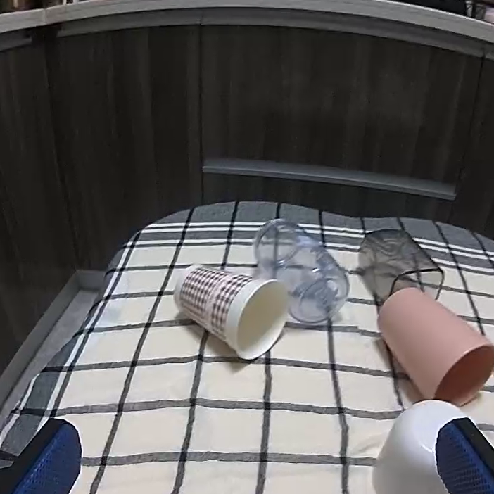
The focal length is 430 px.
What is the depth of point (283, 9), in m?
0.720
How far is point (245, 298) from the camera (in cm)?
35.7
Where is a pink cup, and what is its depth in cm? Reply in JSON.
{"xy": [448, 360], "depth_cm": 31.4}
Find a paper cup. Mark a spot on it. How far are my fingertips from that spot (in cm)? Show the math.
Where the fingertips would meet: pixel (258, 413), depth ≈ 13.1 cm
Paper cup: pixel (237, 309), depth ≈ 35.7 cm
Forward = object depth − fingertip depth = 35.7 − 13.1 = 22.6 cm
Right of the fingertips ≈ -1.8 cm
Down from the fingertips ≈ -2.7 cm
Distance = √(forward² + right² + down²) = √(22.6² + (-1.8)² + (-2.7)²) = 22.8 cm
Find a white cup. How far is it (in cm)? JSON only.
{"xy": [409, 487], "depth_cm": 25.3}
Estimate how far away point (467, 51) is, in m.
0.714
